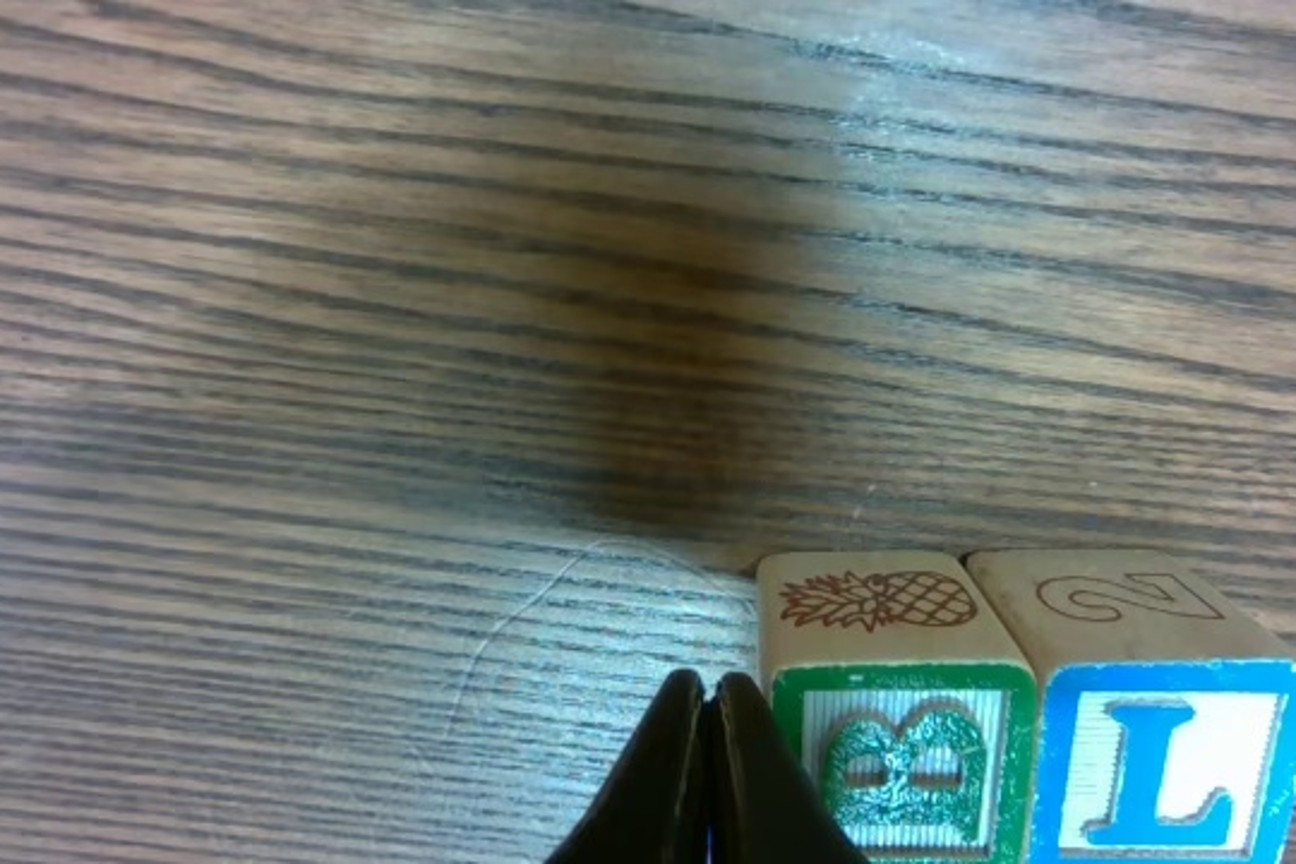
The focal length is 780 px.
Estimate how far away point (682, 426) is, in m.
0.109
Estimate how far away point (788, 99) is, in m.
0.098
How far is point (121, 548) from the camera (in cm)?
11.5
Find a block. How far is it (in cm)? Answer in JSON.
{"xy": [896, 675], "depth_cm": 8.2}
